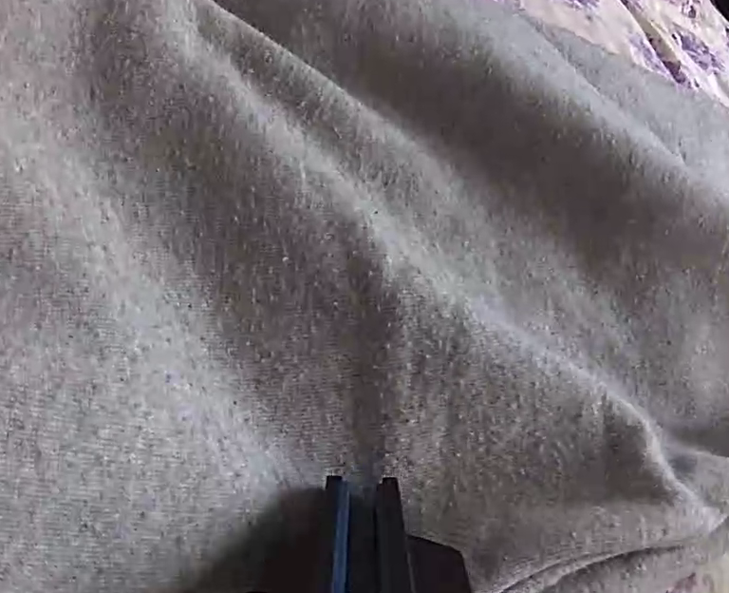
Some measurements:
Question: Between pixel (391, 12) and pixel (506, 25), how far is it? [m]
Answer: 0.040

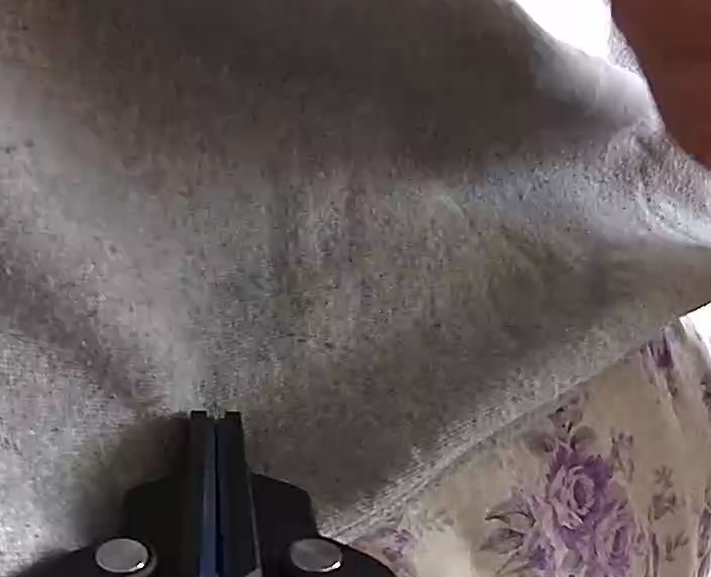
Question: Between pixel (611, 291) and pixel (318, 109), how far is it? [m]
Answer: 0.103

